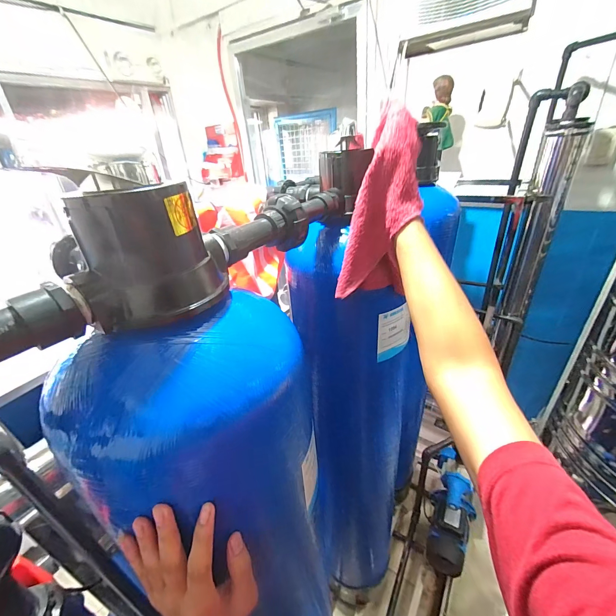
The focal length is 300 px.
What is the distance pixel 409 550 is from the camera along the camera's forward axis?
4.411ft

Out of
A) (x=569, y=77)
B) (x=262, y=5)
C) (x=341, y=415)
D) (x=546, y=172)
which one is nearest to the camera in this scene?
(x=341, y=415)

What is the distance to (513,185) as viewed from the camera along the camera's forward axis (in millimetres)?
1202

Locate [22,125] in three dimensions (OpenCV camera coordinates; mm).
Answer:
(-1483, -948, 1556)

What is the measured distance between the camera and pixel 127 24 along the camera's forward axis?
5.852 ft

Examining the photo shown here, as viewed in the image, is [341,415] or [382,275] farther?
[341,415]

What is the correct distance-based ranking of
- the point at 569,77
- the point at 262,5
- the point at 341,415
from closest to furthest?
the point at 341,415
the point at 569,77
the point at 262,5

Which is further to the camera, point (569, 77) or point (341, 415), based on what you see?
point (569, 77)

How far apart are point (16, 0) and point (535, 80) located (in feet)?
7.83

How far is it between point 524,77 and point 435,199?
1025 millimetres

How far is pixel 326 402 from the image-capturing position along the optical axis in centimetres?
71.7

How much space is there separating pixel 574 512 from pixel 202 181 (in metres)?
2.79

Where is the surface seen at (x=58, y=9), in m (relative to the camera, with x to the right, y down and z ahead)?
(-1.263, -1.512, 1.517)

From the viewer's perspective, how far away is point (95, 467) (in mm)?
246

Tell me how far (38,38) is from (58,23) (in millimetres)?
144

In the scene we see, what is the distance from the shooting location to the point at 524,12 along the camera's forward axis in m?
1.21

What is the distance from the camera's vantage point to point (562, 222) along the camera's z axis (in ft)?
5.65

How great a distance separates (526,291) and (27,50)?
2592 millimetres

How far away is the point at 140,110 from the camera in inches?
77.79

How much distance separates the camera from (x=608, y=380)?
1.00 m

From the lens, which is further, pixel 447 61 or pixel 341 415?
pixel 447 61

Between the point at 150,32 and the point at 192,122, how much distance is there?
0.52 metres

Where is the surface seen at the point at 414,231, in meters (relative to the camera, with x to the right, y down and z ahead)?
(0.138, -0.100, 0.387)
